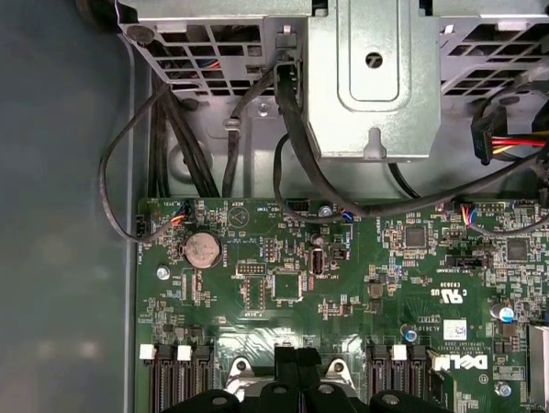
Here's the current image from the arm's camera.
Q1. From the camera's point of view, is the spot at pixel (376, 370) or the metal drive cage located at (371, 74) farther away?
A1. the spot at pixel (376, 370)

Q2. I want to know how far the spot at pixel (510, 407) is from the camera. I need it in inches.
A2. 8.1in

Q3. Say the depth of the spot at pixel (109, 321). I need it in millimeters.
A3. 185mm

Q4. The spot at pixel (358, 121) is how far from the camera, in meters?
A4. 0.131m

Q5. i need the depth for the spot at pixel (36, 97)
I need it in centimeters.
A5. 12.8cm

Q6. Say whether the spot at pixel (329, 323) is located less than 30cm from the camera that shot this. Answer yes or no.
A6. yes

